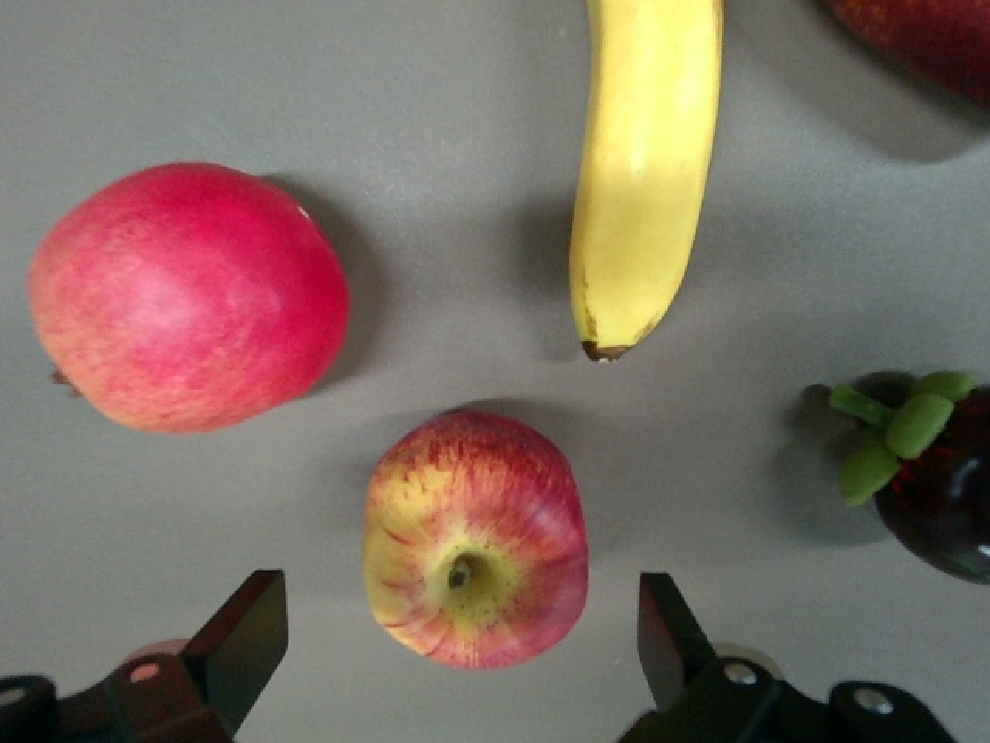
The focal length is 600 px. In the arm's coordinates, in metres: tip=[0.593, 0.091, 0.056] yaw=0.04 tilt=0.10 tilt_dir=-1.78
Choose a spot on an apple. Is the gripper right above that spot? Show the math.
Apple: pixel (475, 537)
Where the gripper would land: (462, 604)
Gap right in the picture: about 0.004 m
Gap up in the picture: about 0.020 m
Picture right, in the arm's axes = (cos(yaw), sin(yaw)) = (cos(0.04), sin(0.04)) = (0.999, 0.040)
Picture up, in the arm's axes = (-sin(yaw), cos(yaw)) = (-0.040, 0.999)
Move = gap right * picture right + gap up * picture up = 0.004 * (0.999, 0.040) + 0.020 * (-0.040, 0.999) = (0.003, 0.020) m
Target = tip + move = (0.593, 0.091) + (0.003, 0.020) = (0.596, 0.111) m
Distance to move = sqrt(0.003^2 + 0.020^2) = 0.02022 m
Lined up (within 0.02 m)? 0.02022 >= 0.02, so no
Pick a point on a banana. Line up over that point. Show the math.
Banana: pixel (655, 47)
Where the gripper would land: (462, 604)
Gap right in the picture: about 0.054 m
Gap up in the picture: about 0.146 m
Picture right, in the arm's axes = (cos(yaw), sin(yaw)) = (cos(0.04), sin(0.04)) = (0.999, 0.040)
Picture up, in the arm's axes = (-sin(yaw), cos(yaw)) = (-0.040, 0.999)
Move = gap right * picture right + gap up * picture up = 0.054 * (0.999, 0.040) + 0.146 * (-0.040, 0.999) = (0.048, 0.148) m
Target = tip + move = (0.593, 0.091) + (0.048, 0.148) = (0.641, 0.239) m
Distance to move = sqrt(0.048^2 + 0.148^2) = 0.156 m
Already lined up (within 0.02 m)? 0.156 >= 0.02, so no
